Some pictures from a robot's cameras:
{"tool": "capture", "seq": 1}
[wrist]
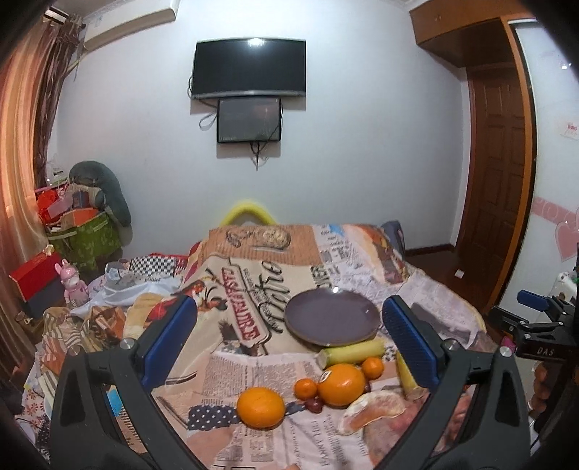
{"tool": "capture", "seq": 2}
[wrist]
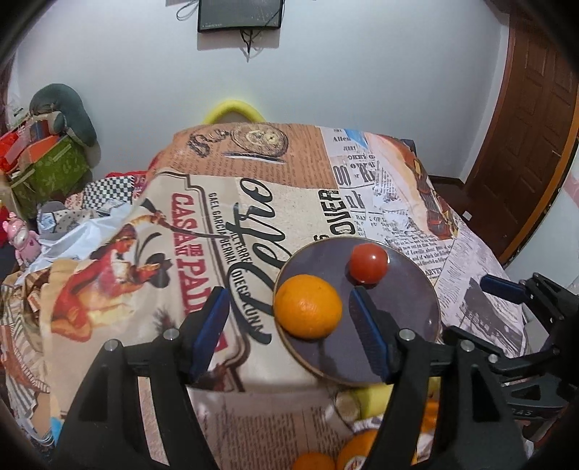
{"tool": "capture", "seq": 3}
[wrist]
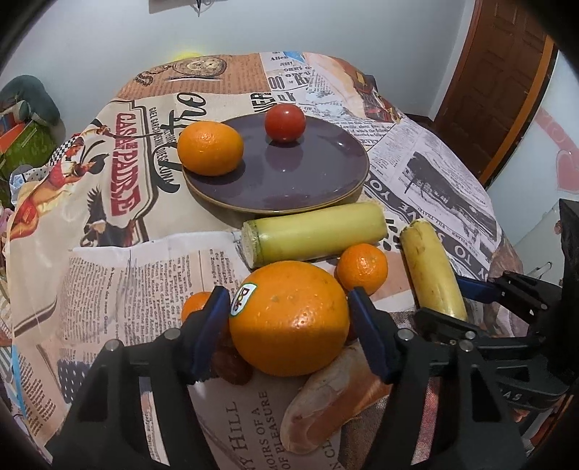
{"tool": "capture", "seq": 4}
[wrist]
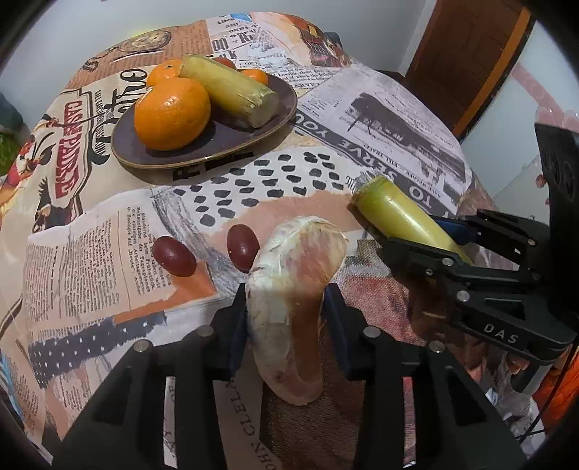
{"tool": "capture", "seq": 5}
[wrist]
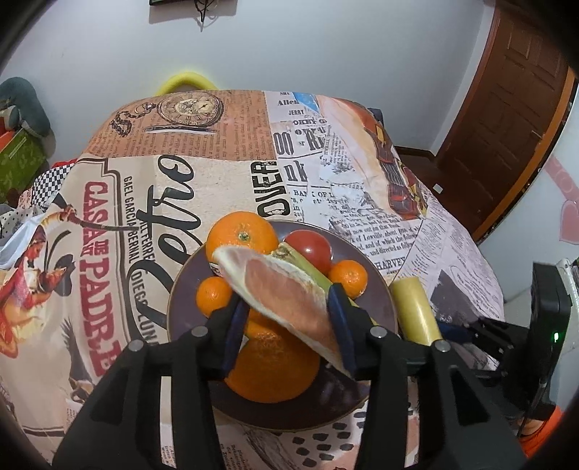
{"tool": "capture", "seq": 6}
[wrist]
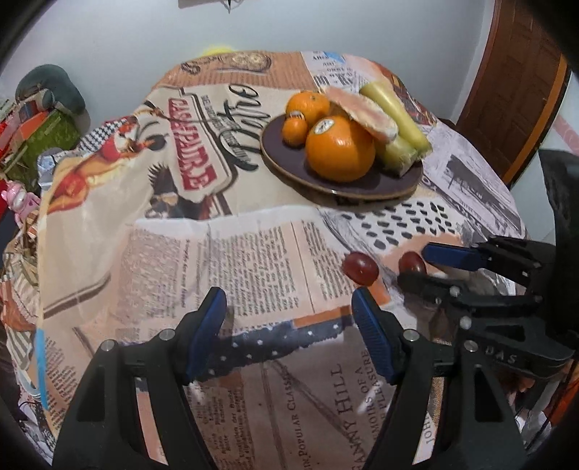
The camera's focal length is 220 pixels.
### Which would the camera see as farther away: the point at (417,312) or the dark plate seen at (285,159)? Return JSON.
{"answer": "dark plate seen at (285,159)"}

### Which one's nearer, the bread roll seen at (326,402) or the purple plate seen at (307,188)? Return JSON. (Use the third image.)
{"answer": "bread roll"}

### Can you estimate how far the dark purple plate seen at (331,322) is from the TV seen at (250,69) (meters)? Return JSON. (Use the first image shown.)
{"answer_m": 1.411}

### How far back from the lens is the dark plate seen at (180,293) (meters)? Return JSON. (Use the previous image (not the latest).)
{"answer_m": 0.163}

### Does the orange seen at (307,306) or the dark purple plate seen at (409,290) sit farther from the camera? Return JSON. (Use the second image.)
{"answer": "dark purple plate"}

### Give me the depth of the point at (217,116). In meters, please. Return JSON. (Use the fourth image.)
{"answer_m": 0.186}

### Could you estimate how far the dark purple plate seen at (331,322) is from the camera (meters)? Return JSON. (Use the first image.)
{"answer_m": 0.411}

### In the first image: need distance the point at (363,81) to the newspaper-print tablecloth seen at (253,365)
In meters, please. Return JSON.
{"answer_m": 1.749}

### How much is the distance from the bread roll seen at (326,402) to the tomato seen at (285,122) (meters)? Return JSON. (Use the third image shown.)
{"answer_m": 0.249}

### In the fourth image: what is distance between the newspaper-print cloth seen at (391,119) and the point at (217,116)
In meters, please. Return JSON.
{"answer_m": 0.206}

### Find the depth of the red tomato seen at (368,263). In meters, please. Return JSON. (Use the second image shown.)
{"answer_m": 0.233}

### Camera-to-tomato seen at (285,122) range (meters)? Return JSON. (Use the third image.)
{"answer_m": 0.224}

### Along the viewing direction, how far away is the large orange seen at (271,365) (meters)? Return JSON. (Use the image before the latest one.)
{"answer_m": 0.107}

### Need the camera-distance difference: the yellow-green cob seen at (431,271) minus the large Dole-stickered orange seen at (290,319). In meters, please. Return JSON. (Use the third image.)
{"answer_m": 0.050}

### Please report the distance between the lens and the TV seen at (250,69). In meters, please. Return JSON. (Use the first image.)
{"answer_m": 1.089}

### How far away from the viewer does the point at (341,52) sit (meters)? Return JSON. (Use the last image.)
{"answer_m": 1.007}

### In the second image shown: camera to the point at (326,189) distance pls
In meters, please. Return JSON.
{"answer_m": 0.411}

